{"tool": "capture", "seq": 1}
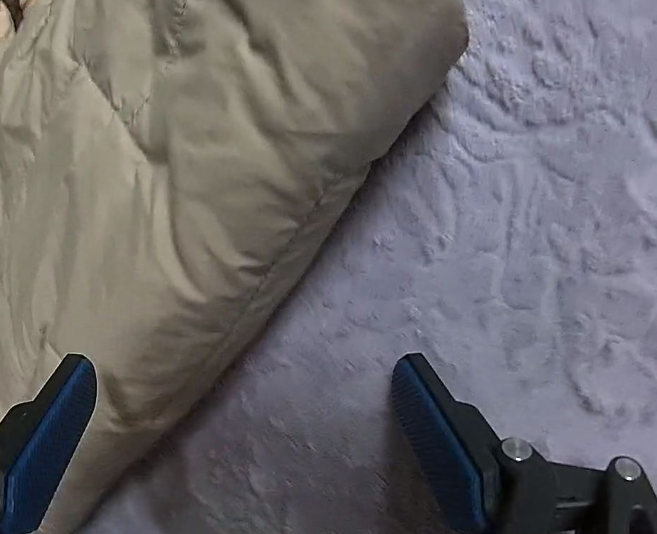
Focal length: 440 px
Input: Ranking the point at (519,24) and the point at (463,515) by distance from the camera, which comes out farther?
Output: the point at (519,24)
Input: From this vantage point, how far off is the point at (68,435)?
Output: about 3.3 inches
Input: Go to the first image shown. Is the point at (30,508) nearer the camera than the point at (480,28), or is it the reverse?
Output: the point at (30,508)
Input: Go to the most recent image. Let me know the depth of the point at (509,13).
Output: about 3.8 inches
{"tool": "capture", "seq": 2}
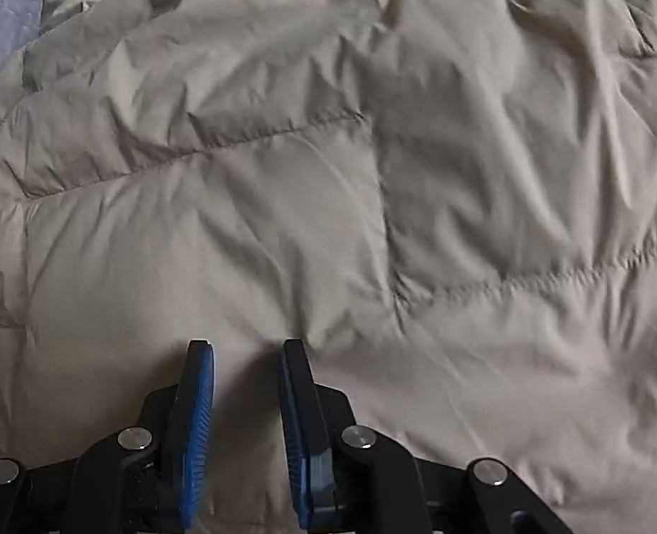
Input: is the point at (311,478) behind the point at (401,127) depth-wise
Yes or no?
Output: no
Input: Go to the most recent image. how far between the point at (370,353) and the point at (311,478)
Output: about 2.0 inches
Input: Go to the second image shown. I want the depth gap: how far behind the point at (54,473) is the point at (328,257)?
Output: about 2.2 inches
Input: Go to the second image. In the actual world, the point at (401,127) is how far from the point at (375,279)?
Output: about 1.6 inches
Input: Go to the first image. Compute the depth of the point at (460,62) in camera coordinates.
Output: about 4.1 inches
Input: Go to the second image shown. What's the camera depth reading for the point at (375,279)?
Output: about 4.5 inches
